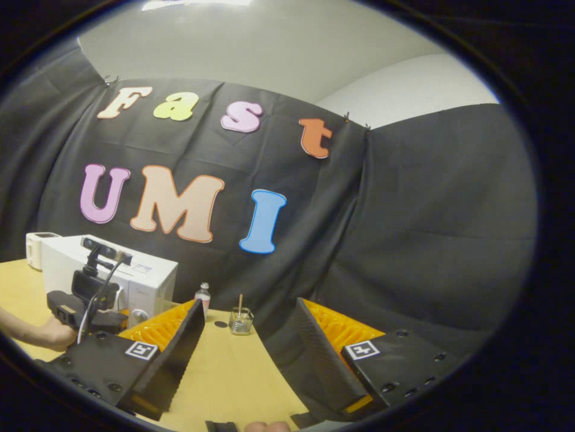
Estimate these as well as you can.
Which has the lower depth value, point <162, 111> or point <356, 105>?
Point <162, 111>.
Given point <331, 217> and point <399, 204>, return the one farther from the camera.
Point <331, 217>.
Camera-wise, point <267, 184> or point <403, 214>, which is closer?
Point <403, 214>.
